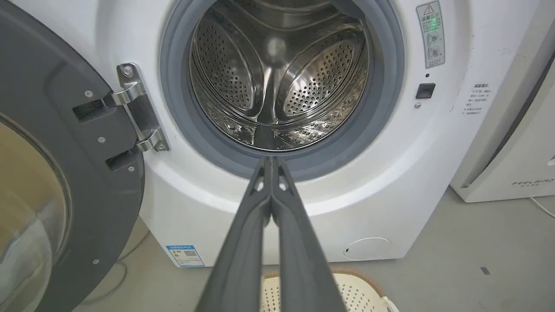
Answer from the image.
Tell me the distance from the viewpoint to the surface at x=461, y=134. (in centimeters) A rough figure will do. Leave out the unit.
32

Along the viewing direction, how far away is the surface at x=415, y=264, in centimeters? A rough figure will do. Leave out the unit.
56

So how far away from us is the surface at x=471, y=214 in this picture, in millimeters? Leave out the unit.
667

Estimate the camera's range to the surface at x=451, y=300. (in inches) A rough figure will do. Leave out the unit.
19

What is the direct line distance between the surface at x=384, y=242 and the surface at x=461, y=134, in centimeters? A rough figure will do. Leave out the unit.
30

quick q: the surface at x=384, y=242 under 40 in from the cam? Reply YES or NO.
YES.

